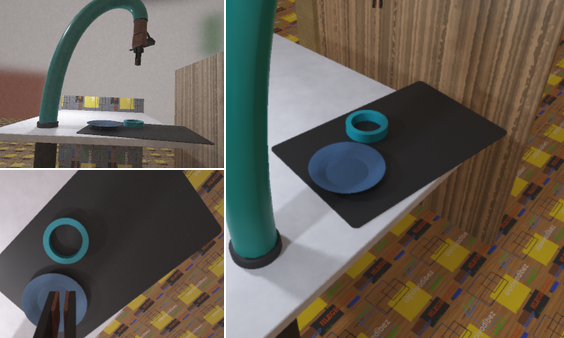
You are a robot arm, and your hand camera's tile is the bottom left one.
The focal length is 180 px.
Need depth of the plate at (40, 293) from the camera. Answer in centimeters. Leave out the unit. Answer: 43.4
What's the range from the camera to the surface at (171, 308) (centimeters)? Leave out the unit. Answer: 140.6
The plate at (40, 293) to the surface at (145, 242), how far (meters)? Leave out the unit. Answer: 0.284
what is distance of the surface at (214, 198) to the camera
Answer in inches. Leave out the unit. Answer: 50.2
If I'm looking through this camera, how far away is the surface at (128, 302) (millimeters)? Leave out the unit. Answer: 483
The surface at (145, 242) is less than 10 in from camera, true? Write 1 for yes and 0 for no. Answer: 0
